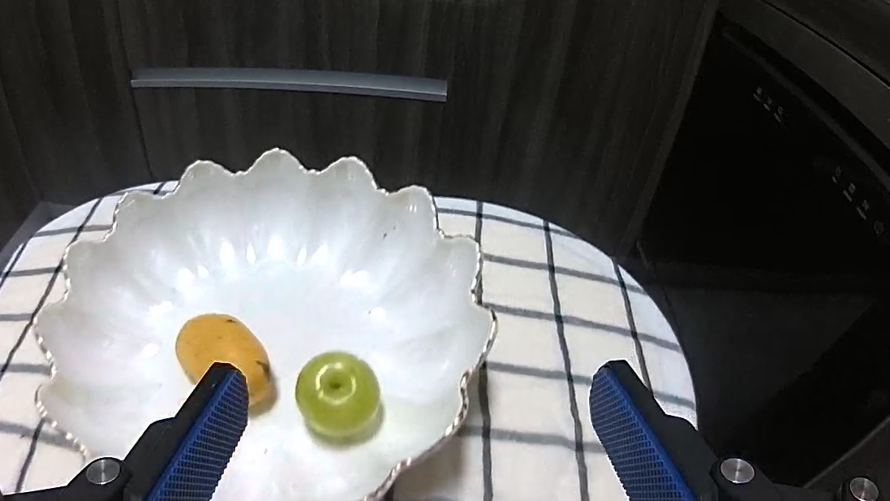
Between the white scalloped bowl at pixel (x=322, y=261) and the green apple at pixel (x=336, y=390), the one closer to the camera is the green apple.
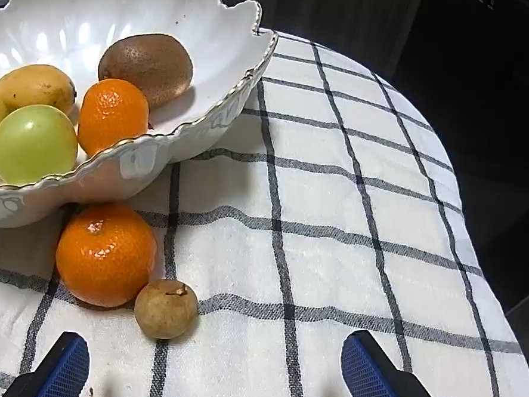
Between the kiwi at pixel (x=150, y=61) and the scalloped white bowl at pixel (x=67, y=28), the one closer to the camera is the kiwi.
